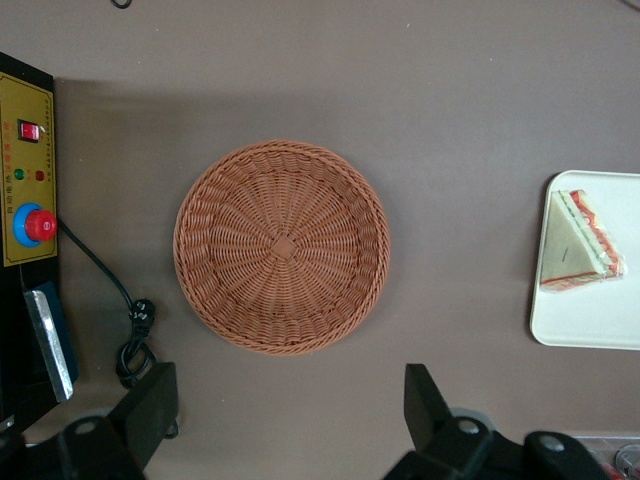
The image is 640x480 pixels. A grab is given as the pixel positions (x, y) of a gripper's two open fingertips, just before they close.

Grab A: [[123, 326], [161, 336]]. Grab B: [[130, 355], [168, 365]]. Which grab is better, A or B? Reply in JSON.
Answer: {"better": "A", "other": "finger_hits_object"}

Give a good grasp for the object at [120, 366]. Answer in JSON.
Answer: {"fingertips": [[121, 335], [152, 343]]}

